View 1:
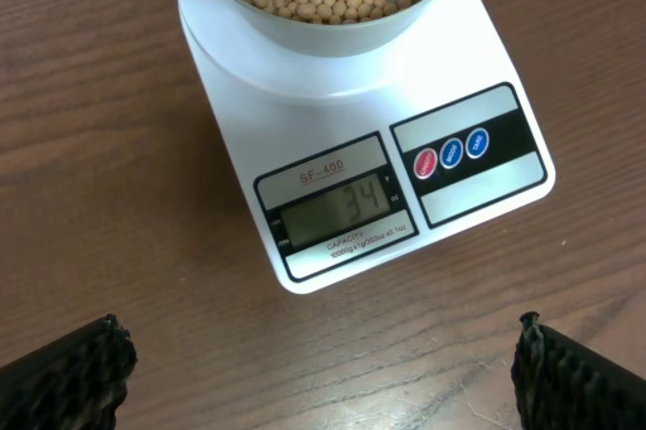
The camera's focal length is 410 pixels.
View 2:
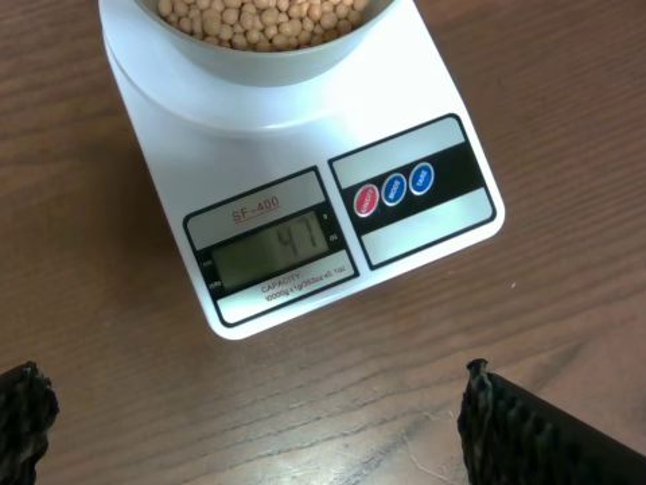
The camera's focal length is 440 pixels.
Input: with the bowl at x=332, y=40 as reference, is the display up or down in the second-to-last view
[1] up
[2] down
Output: [2]
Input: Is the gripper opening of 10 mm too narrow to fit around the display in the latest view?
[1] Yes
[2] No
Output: [1]
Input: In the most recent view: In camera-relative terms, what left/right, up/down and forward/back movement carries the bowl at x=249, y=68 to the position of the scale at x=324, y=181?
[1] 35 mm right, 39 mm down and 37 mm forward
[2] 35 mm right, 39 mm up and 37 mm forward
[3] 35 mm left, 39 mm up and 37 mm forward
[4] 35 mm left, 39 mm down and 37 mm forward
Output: [1]
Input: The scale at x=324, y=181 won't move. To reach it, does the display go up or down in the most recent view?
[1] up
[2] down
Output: [1]
